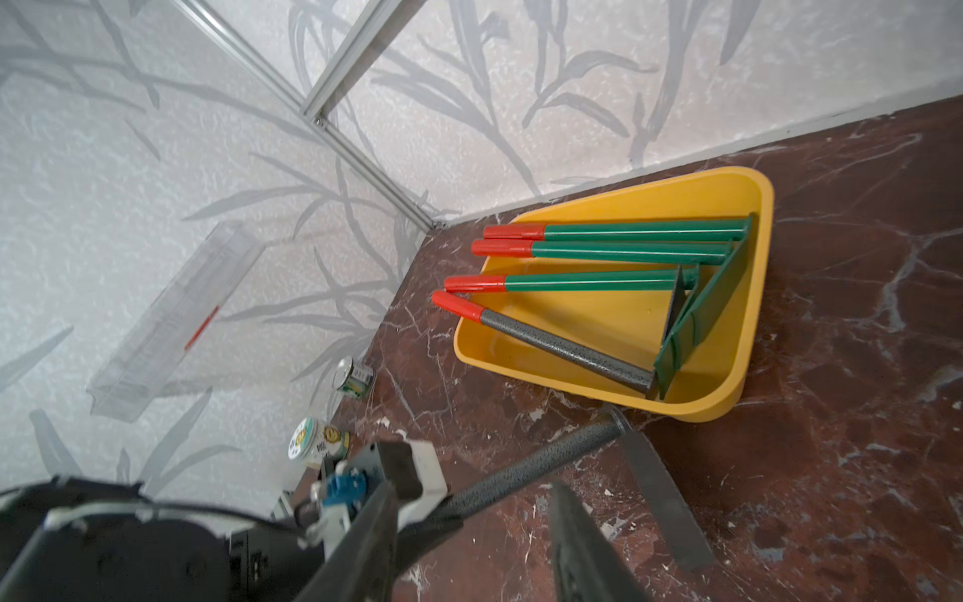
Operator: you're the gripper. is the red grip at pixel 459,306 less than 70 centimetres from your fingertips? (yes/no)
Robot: yes
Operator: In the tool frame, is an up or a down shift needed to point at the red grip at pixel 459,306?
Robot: down
